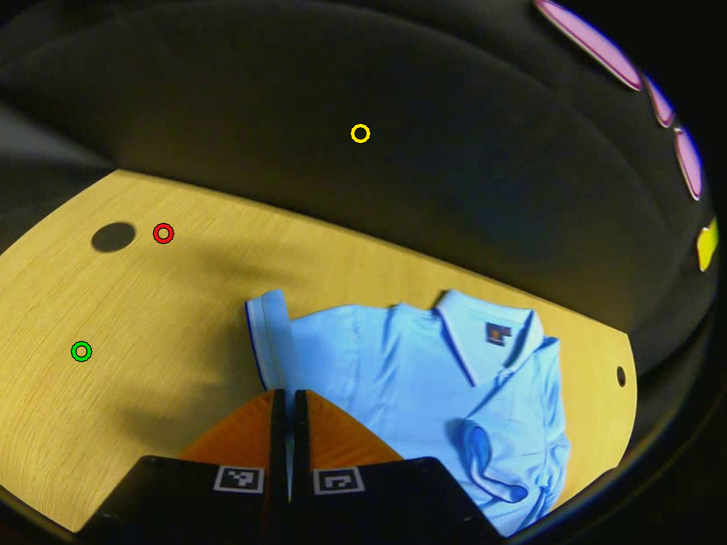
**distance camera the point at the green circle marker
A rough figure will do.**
I'd estimate 14 cm.

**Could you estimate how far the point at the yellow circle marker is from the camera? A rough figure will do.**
Close to 21 cm.

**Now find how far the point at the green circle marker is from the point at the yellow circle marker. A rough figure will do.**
Straight line: 32 cm.

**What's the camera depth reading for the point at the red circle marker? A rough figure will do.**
It's 24 cm away.

